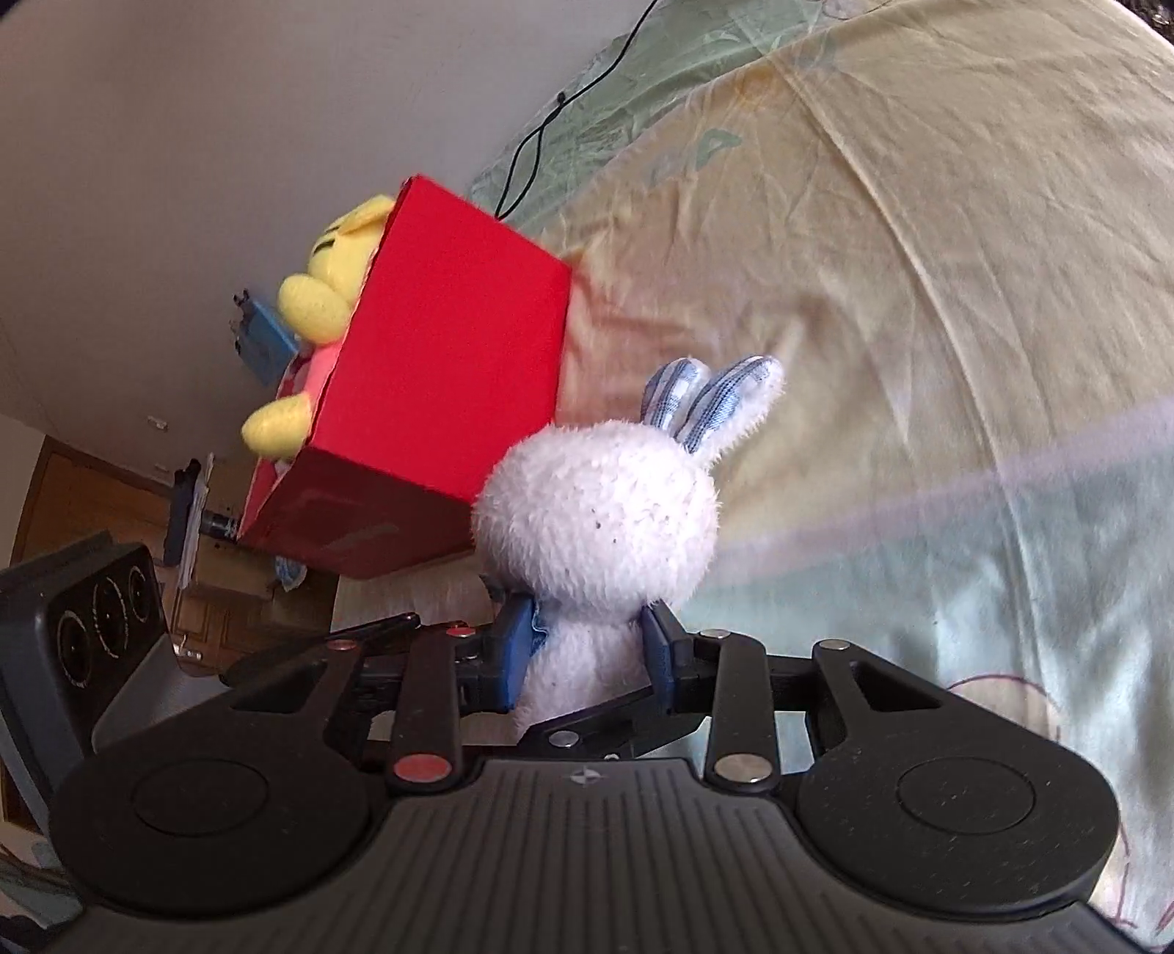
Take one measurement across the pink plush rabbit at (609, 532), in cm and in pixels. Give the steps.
Real size ≈ 6.3 cm
Endpoints: (491, 475), (702, 577)
Apparent size = sqrt((702 - 491)^2 + (577 - 475)^2) = 234 px
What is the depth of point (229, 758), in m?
0.050
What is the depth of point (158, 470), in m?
1.949
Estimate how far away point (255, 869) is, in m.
0.035
